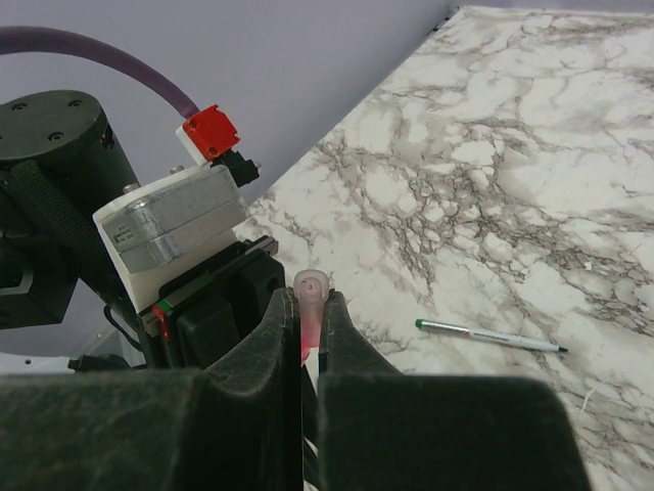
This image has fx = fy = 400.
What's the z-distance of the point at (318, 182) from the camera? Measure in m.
About 0.628 metres
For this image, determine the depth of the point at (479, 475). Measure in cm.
About 2.9 centimetres
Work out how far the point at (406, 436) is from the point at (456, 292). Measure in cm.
About 40.3 centimetres
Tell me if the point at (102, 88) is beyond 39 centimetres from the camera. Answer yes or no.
Yes
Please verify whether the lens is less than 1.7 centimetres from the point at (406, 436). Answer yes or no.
No
